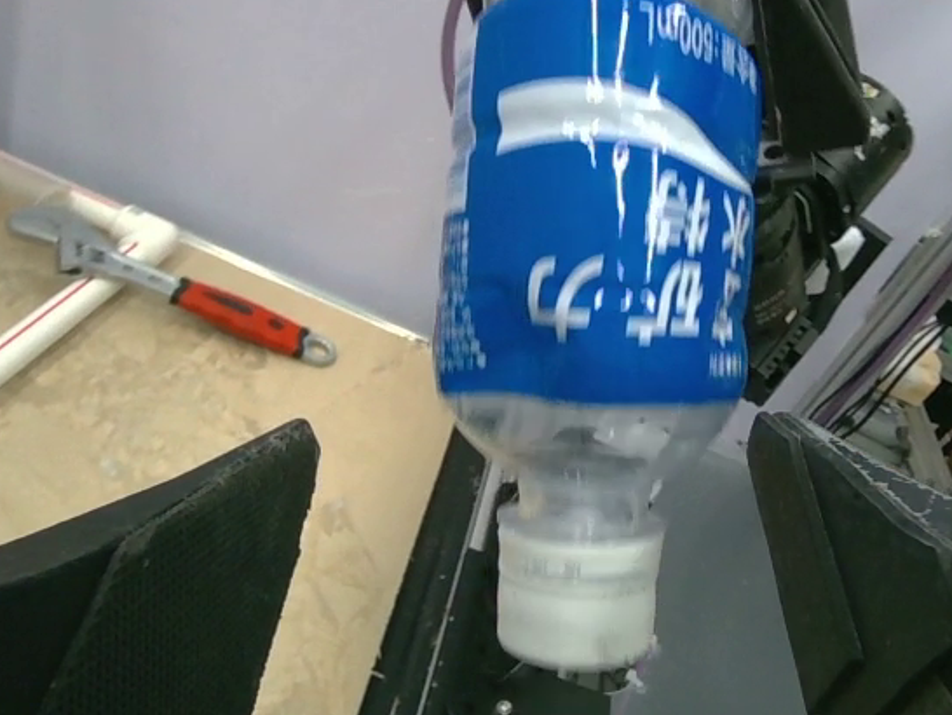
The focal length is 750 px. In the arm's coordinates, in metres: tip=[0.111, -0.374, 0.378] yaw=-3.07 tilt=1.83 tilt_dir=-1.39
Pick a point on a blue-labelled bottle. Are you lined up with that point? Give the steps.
Blue-labelled bottle: pixel (591, 351)
Where the gripper would land if it went straight down: (546, 425)
Offset right in the image ≈ -0.004 m
Offset up in the image ≈ -0.015 m (measured in the arm's xy plane; from this camera angle, the point appears above the landing spot)
Image right, in the arm's axes = (cos(yaw), sin(yaw)) = (cos(-3.07), sin(-3.07)) = (-0.997, -0.072)
Image up, in the arm's axes = (-sin(yaw), cos(yaw)) = (0.072, -0.997)
Move = offset right × image right + offset up × image up = -0.004 × (-0.997, -0.072) + (-0.015) × (0.072, -0.997) = (0.003, 0.015) m
Goal = tip + move = (0.111, -0.374) + (0.003, 0.015) = (0.114, -0.359) m
Distance to move = √(0.003² + 0.015²) = 0.015 m
Lined up (within 0.02 m)? 0.015 < 0.02, so yes
